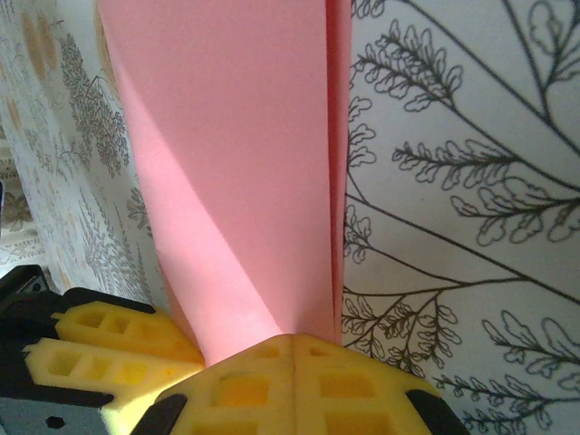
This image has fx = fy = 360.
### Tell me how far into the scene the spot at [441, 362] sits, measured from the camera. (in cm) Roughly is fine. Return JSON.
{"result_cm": 6}

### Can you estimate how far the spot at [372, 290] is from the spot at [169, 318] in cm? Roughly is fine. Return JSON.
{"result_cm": 12}

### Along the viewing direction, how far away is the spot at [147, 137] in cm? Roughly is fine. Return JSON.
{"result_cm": 12}

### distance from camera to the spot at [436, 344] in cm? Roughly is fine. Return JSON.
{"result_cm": 6}

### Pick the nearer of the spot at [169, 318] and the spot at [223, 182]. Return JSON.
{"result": "spot at [223, 182]"}

